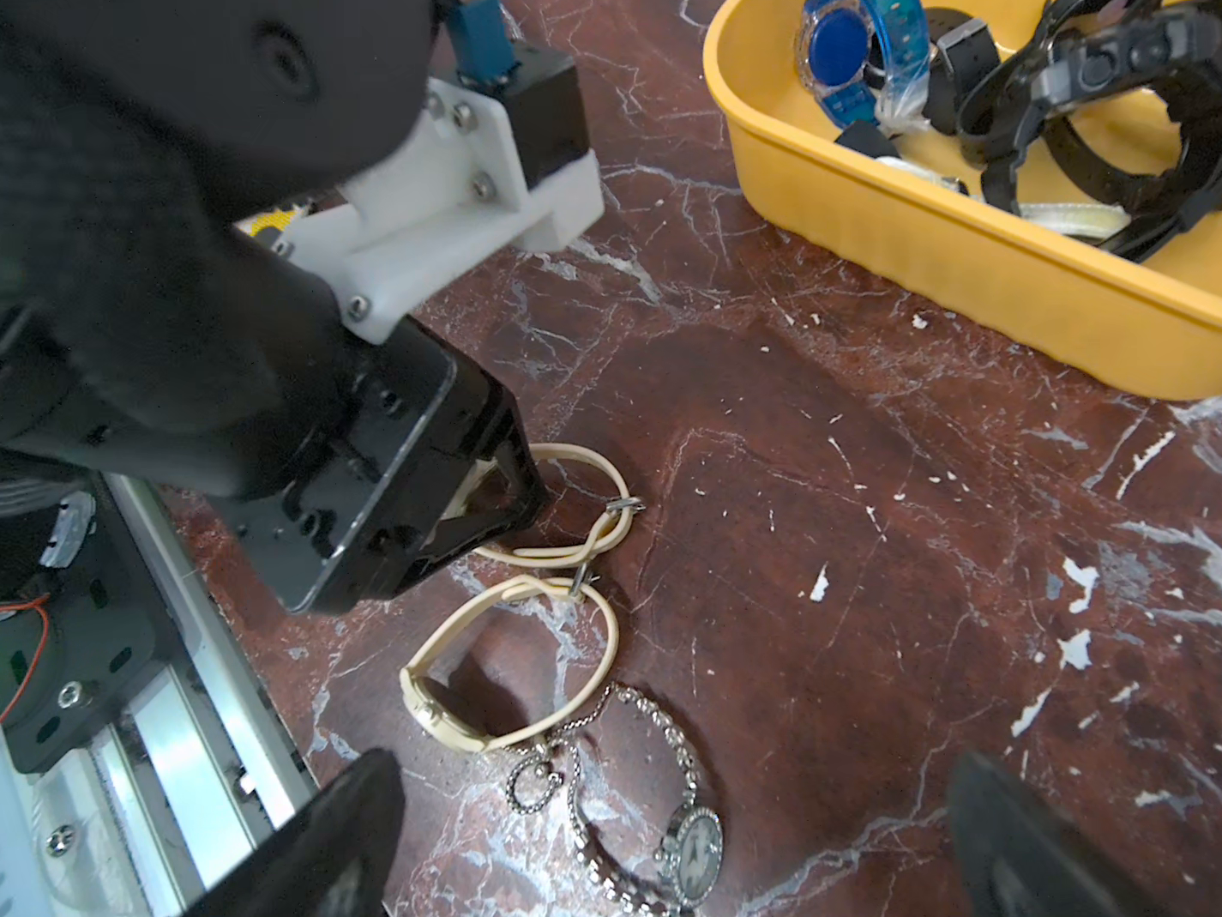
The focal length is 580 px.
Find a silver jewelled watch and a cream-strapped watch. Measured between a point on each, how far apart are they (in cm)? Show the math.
Silver jewelled watch: pixel (692, 843), depth: about 18.6 cm
Cream-strapped watch: pixel (429, 711), depth: about 18.8 cm
Gap across the image: about 9.4 cm
Depth gap = 18.8 - 18.6 = 0.2 cm
Straight-line distance = sqrt(gap across the image^2 + depth gap^2) = sqrt(9.4^2 + 0.2^2) = 9.4 cm
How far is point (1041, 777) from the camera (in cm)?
18.2
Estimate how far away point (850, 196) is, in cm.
21.5
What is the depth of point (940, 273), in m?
0.220
